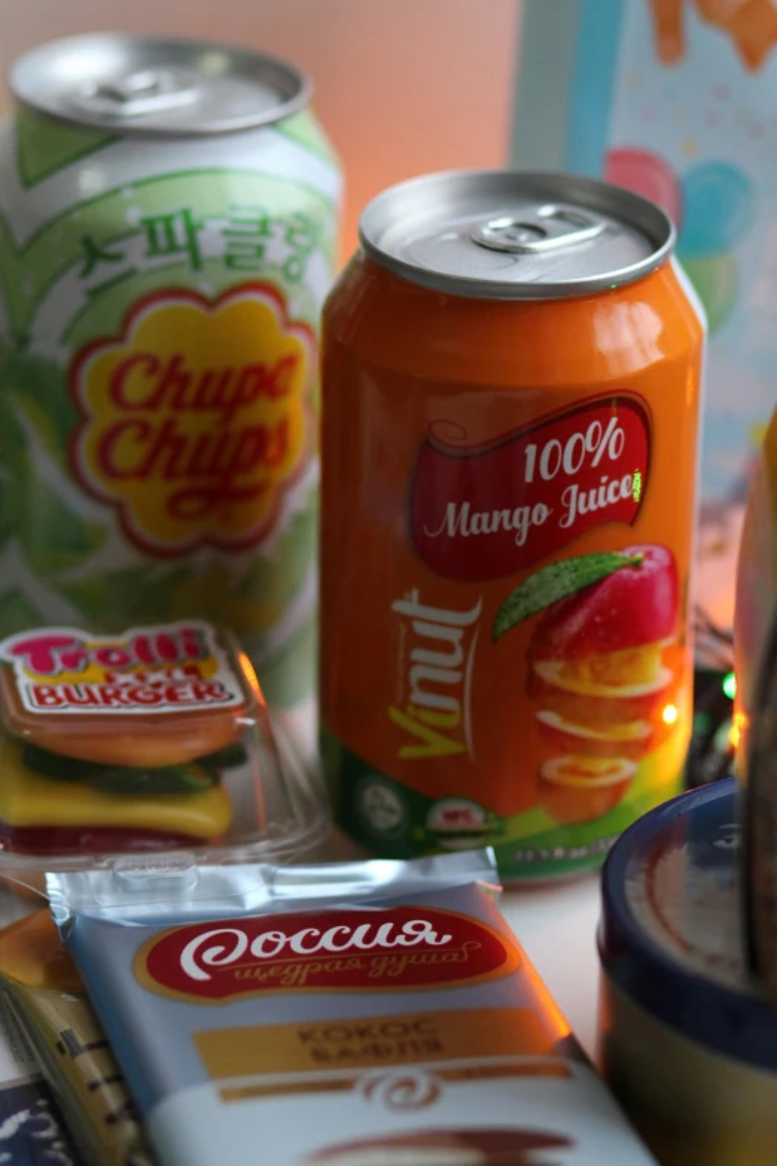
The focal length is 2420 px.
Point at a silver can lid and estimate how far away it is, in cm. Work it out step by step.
Location: (514, 236)
Edges: (359, 230), (672, 239)
Size in the image = √((672 − 359)² + (239 − 230)²) = 313 px
Physical size ≈ 5.4 cm
Depth = focal length × physical size ÷ size in the image = 2420 × 5.4 ÷ 313 = 41.8 cm
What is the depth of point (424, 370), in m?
0.394
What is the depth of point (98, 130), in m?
0.441
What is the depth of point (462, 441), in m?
0.397
